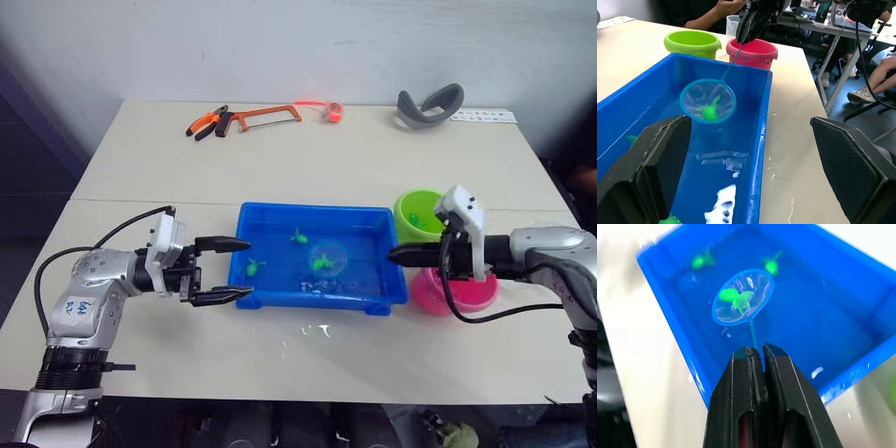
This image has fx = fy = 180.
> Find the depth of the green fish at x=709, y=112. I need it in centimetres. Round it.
The green fish at x=709, y=112 sits 26 cm from the camera.
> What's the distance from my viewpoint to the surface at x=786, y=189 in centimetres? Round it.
The surface at x=786, y=189 lies at roughly 23 cm from the camera.
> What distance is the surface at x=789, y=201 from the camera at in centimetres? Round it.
The distance between the lens and the surface at x=789, y=201 is 22 cm.
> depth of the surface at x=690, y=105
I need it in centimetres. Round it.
Relative to the camera, the surface at x=690, y=105 sits at a depth of 26 cm.
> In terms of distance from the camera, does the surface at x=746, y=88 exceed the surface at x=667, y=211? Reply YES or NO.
YES
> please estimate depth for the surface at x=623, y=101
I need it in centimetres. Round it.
The distance from the camera to the surface at x=623, y=101 is 22 cm.
